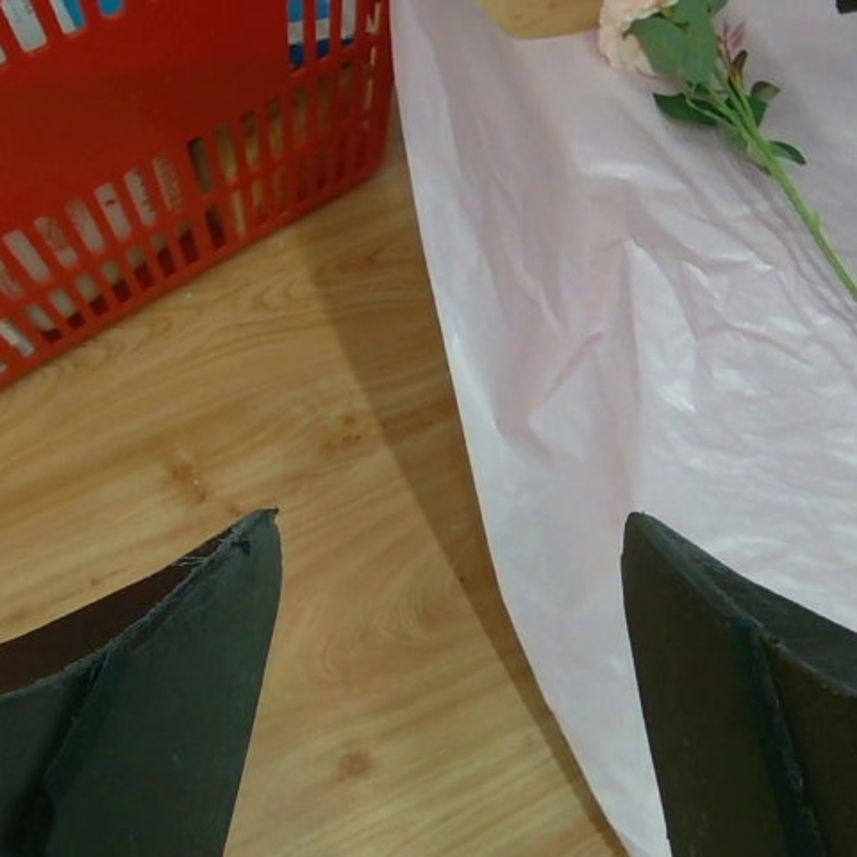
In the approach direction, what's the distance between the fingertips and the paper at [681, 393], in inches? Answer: 8.5 inches.
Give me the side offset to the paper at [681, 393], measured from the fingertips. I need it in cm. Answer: Right 12.9 centimeters.
